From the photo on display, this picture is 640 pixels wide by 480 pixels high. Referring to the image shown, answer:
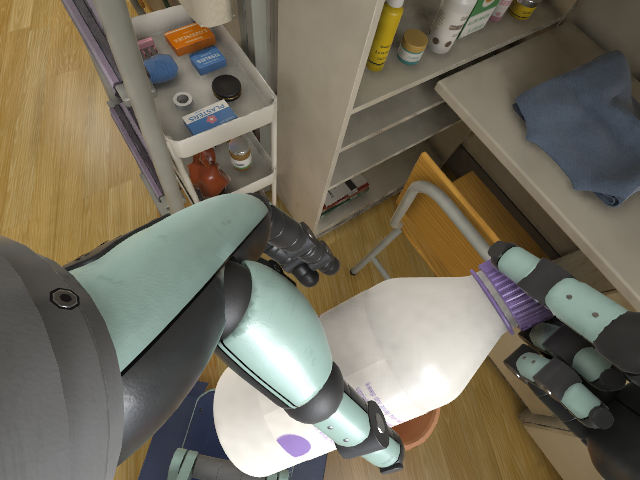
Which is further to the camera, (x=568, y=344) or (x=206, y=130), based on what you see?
(x=206, y=130)

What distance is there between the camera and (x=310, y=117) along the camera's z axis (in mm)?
835

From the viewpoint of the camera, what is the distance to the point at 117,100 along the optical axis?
2.656 ft

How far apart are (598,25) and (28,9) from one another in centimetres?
244.0

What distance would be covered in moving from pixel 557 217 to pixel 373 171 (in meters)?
0.858

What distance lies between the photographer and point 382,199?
1.502 meters

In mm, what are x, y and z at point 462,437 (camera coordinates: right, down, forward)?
(518, 719, 1194)

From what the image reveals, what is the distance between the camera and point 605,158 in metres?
0.725

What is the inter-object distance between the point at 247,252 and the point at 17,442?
7.1cm

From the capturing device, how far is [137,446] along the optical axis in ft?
0.209

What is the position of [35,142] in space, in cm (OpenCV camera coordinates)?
(-121.5, -41.6, 140.2)

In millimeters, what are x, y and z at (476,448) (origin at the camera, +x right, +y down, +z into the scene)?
(566, 754, 1187)

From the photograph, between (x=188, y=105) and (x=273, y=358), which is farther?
(x=188, y=105)

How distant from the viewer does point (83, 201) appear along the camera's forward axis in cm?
133.5

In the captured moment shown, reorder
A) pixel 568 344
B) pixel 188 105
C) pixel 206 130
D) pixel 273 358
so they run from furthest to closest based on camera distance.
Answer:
pixel 188 105
pixel 206 130
pixel 568 344
pixel 273 358

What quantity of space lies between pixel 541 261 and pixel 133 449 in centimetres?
16.3

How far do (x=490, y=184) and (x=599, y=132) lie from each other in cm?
74.2

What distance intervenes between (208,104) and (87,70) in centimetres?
123.2

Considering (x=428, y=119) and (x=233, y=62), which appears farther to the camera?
(x=428, y=119)

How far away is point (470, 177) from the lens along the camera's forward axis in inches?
42.67

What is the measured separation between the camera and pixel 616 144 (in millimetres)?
736

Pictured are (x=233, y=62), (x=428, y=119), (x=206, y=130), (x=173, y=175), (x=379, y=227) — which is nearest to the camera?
(x=173, y=175)

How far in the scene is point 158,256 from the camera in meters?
0.073
